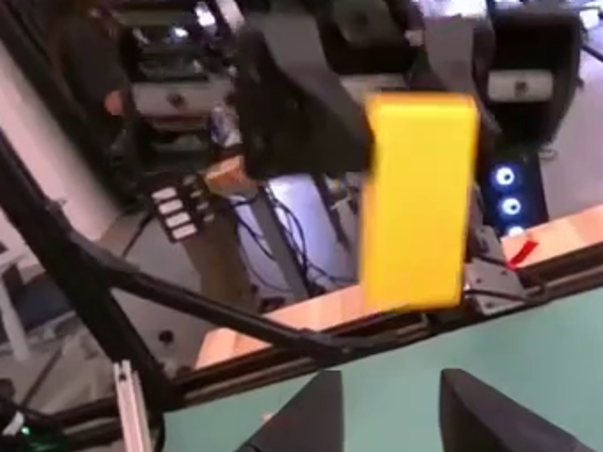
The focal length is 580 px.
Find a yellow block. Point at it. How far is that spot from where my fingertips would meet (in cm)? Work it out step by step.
Where the fingertips would meet: at (405, 404), depth ≈ 10.9 cm
Yellow block: at (419, 197), depth ≈ 16.5 cm
Ahead = object depth − fingertip depth = 16.5 − 10.9 = 5.6 cm
Right of the fingertips ≈ 0.9 cm
Down from the fingertips ≈ -4.9 cm
Straight-line distance = √(ahead² + right² + down²) = √(5.6² + 0.9² + (-4.9)²) = 7.5 cm
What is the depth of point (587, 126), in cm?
324.1
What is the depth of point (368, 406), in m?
0.613
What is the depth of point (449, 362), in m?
0.620
